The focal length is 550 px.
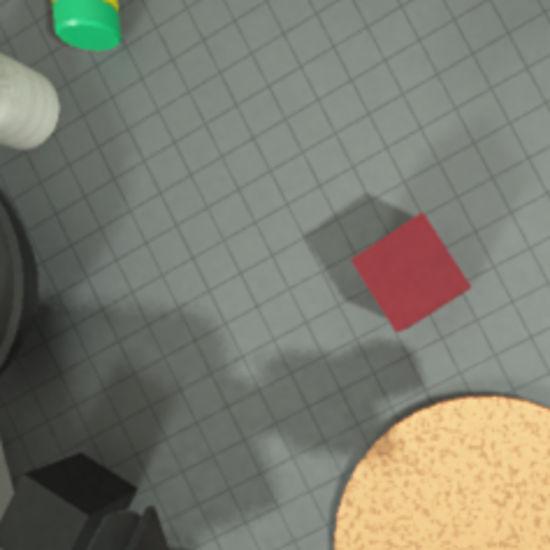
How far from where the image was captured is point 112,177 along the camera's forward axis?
0.214 metres

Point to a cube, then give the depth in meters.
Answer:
[411,272], 0.150 meters

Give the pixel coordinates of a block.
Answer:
[59,514]

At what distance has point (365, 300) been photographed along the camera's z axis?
0.179 m

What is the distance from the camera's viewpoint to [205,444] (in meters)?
0.197

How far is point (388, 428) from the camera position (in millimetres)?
174
